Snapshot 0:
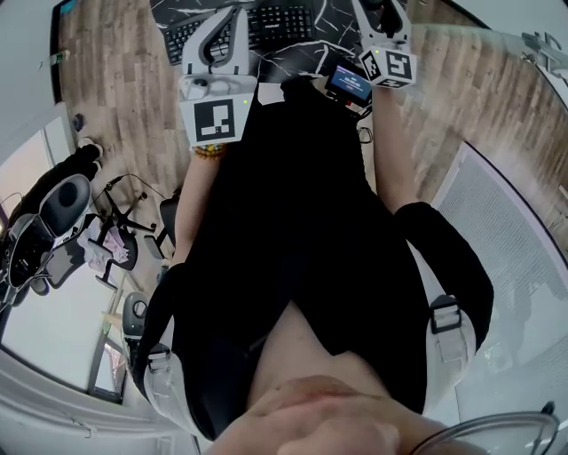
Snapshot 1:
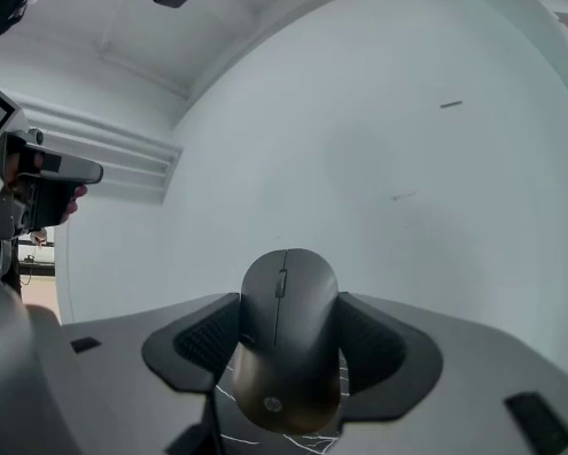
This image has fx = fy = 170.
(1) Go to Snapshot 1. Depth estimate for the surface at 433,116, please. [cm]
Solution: ~40.1 cm
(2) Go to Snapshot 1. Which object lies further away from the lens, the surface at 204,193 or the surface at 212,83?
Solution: the surface at 212,83
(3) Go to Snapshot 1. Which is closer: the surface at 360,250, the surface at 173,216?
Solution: the surface at 360,250
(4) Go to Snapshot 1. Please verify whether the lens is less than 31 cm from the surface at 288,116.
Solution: no
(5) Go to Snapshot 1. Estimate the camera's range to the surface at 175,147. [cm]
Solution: ~130.7 cm
